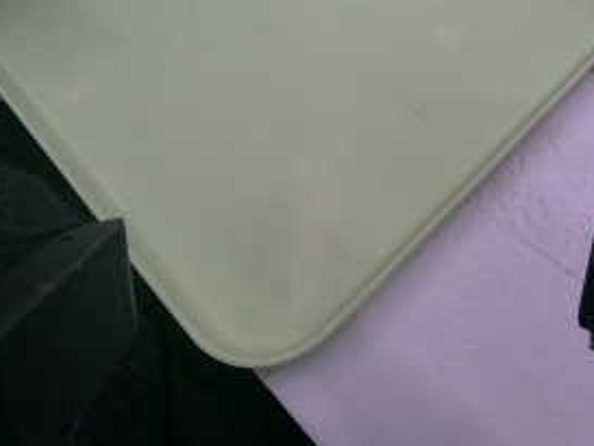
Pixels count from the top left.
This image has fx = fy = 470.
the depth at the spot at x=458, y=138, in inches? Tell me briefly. The spot at x=458, y=138 has a depth from the camera of 8.2 in.
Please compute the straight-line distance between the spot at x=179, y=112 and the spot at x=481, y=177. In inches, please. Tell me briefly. The distance of the spot at x=179, y=112 from the spot at x=481, y=177 is about 6.0 in.
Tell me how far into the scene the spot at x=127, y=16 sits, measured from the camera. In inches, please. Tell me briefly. Relative to the camera, the spot at x=127, y=16 sits at a depth of 11.6 in.
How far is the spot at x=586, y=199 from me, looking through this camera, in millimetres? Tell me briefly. The z-distance from the camera to the spot at x=586, y=199 is 185 mm.
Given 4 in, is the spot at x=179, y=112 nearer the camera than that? No
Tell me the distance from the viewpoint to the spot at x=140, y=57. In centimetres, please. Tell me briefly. Measured from the camera, the spot at x=140, y=57 is 27.3 cm away.
